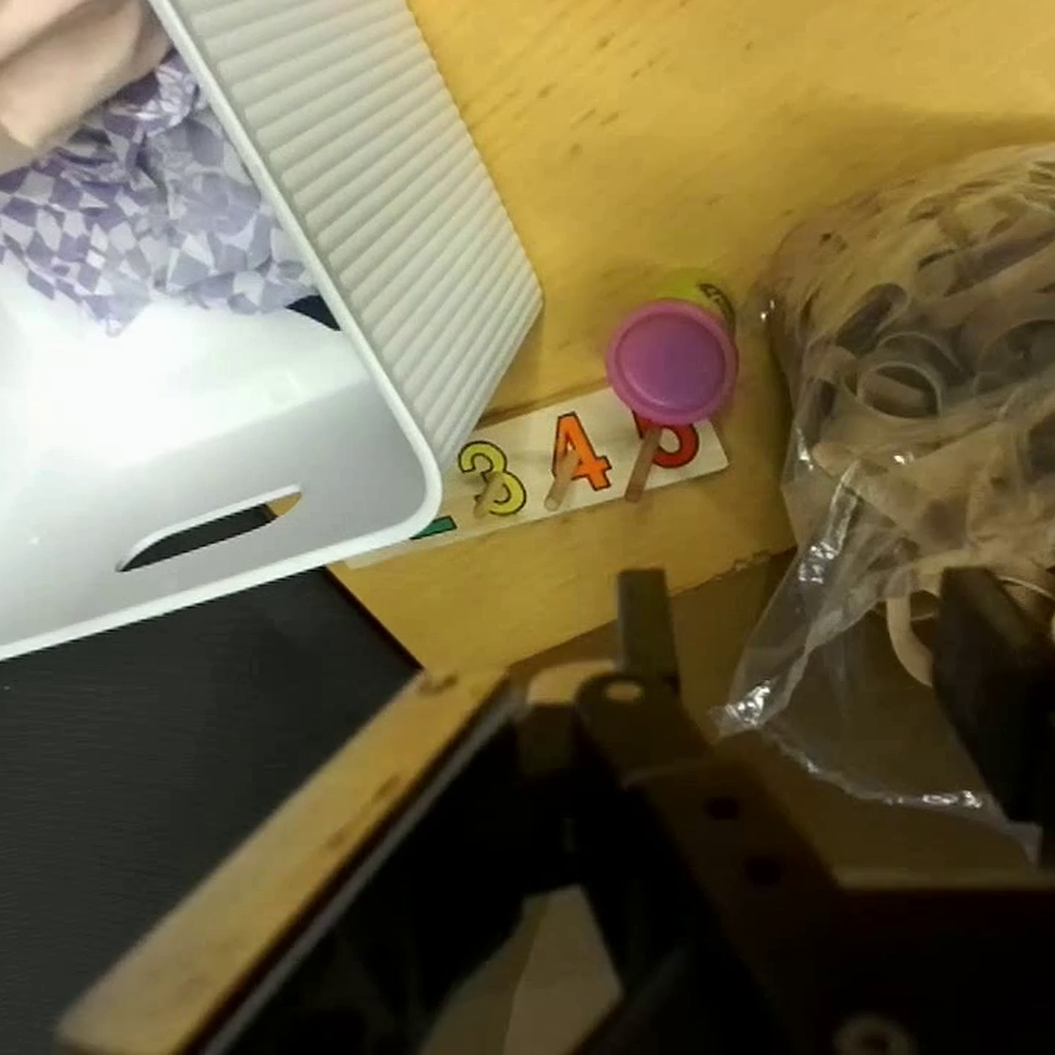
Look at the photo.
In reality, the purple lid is 50 mm wide.
